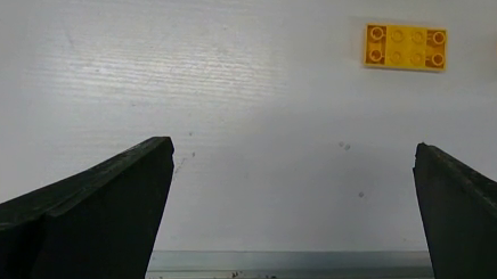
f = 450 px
gripper right or left of the yellow lego at pixel 404,47? Answer in JSON.

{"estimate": "left"}

Moving 3 in along the pointing direction, do the gripper's fingertips overshoot the yellow lego at pixel 404,47? Answer in JSON.

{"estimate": false}

